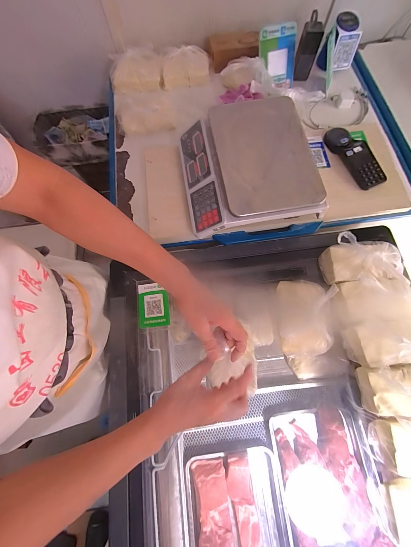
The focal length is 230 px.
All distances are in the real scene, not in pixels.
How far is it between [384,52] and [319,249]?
893mm

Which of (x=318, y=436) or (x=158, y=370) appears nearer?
(x=158, y=370)

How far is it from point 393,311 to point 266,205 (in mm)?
370

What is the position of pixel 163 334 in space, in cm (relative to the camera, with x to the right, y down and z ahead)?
(-15.6, 22.9, 83.8)

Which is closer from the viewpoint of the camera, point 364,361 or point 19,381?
point 19,381

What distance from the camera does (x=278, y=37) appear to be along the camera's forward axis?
0.690 m

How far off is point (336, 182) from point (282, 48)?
1.485ft

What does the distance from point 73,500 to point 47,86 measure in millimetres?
1314

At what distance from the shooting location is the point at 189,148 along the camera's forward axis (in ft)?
2.063

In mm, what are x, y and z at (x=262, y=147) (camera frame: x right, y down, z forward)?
(143, -317, 565)

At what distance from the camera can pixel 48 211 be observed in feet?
1.051

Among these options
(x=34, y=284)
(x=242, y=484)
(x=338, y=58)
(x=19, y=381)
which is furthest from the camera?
(x=338, y=58)

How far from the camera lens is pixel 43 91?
0.928 metres

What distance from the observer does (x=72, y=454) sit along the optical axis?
314 millimetres

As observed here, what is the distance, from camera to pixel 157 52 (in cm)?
74.6

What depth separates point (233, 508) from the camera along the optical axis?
71.7 cm

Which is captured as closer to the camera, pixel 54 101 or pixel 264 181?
pixel 264 181

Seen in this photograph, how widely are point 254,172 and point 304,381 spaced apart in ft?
2.077

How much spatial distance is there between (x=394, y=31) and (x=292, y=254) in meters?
1.053

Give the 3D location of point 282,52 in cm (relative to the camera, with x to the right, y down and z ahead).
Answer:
(23.6, -68.0, 69.2)

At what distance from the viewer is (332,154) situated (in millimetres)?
674

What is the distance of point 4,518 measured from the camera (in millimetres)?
253

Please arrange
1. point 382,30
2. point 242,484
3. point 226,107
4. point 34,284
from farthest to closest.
point 382,30 > point 242,484 > point 226,107 > point 34,284
